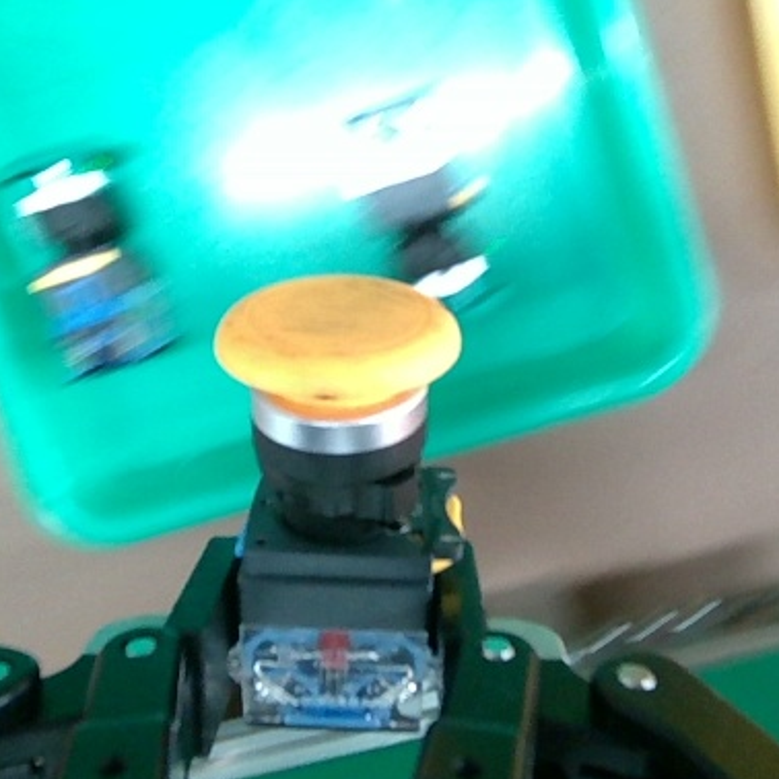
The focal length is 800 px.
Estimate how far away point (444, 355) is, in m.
0.13
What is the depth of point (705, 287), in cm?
29.2
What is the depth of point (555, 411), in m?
0.28
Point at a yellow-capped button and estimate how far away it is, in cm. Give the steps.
Position in the image: (334, 345)
Opposite edges: (215, 347), (460, 347)
Size in pixels = 460 - 215 = 245 px
Physical size ≈ 4.1 cm
Depth = focal length * physical size / size in pixels = 800 * 4.1 / 245 = 13.4 cm
